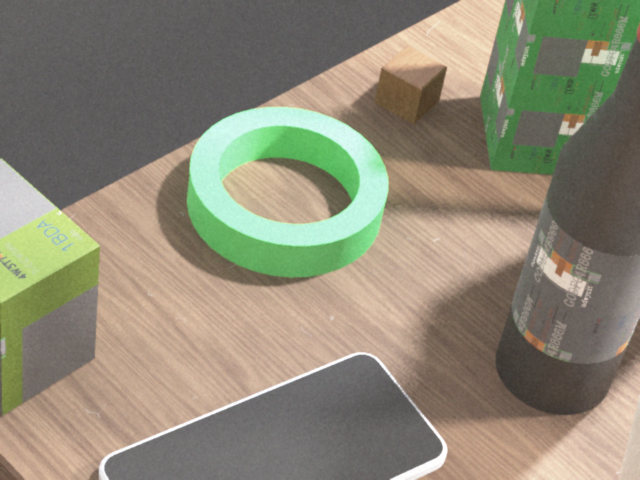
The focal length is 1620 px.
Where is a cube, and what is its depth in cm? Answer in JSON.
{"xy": [410, 84], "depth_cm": 92.4}
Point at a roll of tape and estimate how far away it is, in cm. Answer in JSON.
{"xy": [282, 239], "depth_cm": 82.9}
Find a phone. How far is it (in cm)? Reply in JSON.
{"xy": [297, 434], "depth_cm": 76.4}
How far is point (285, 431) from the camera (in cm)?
76.4
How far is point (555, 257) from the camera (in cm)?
74.0
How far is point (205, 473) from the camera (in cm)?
74.1
